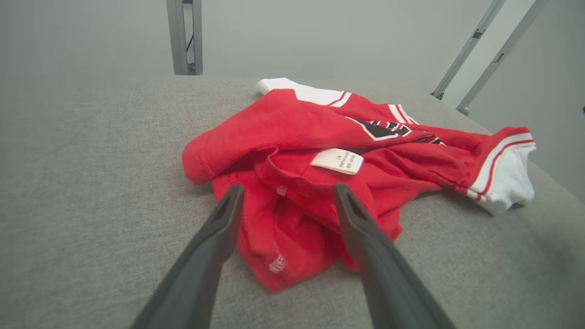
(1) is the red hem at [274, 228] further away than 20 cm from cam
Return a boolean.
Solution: False
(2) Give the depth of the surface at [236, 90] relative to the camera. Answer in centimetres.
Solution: 30.8 cm
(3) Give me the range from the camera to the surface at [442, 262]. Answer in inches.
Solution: 7.0 in
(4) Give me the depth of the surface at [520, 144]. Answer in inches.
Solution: 10.2 in
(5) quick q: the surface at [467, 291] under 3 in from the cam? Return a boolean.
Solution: False
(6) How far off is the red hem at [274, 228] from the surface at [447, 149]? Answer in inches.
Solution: 7.8 in
